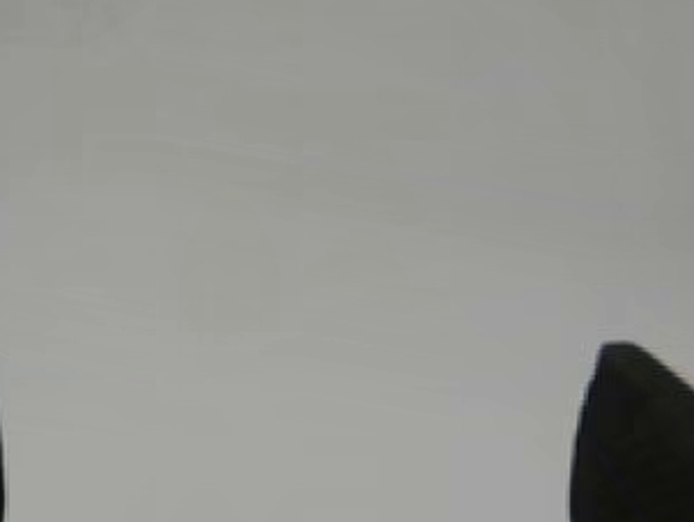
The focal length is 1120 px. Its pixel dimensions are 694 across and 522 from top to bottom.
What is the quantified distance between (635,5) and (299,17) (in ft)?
0.490

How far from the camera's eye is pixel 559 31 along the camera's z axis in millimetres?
474

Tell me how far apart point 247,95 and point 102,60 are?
5.7 cm

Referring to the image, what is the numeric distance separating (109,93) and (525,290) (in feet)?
0.554

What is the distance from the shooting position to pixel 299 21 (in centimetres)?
45.3

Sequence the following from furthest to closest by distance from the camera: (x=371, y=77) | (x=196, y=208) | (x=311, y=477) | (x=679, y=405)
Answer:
(x=371, y=77)
(x=196, y=208)
(x=311, y=477)
(x=679, y=405)

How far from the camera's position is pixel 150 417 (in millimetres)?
347

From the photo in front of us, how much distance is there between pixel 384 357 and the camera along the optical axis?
0.373 m

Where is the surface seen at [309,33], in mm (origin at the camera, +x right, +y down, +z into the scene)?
(-15, -92, 450)

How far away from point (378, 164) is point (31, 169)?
0.125m

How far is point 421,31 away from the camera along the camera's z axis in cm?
46.1

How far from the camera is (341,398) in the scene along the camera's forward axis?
0.362m

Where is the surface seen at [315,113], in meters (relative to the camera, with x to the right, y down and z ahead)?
(-0.012, -0.056, 0.427)

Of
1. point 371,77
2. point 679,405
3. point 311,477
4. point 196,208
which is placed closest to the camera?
point 679,405

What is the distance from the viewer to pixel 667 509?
10.0 centimetres

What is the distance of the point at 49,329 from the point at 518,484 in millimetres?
155

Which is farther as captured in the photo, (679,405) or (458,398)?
(458,398)

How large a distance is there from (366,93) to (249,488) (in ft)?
0.555

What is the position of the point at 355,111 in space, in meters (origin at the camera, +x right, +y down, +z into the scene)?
(0.003, -0.058, 0.431)

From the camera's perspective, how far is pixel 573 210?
42.2 centimetres

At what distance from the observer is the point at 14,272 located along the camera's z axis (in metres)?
0.367

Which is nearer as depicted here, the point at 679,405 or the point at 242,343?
the point at 679,405

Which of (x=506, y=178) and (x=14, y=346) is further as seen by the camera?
(x=506, y=178)
